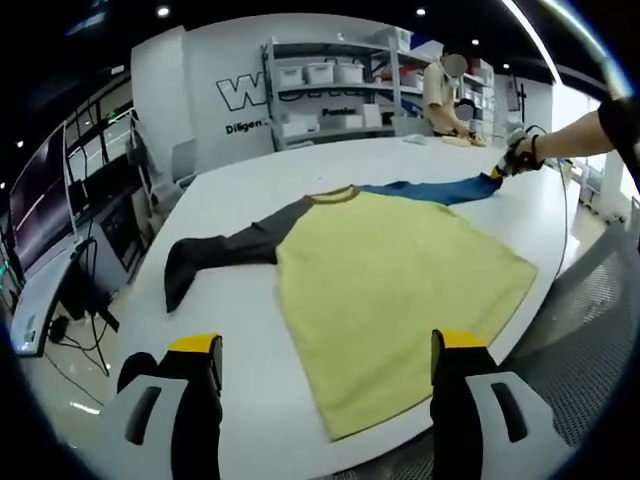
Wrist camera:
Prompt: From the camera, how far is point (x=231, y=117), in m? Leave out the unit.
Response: 2.083

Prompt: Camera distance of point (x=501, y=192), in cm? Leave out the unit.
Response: 44.8

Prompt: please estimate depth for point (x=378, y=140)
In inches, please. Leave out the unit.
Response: 43.9

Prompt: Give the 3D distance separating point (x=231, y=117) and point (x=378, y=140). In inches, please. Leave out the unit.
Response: 77.1

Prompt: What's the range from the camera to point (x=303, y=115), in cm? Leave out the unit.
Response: 214.2

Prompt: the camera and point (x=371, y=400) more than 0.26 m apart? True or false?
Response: false

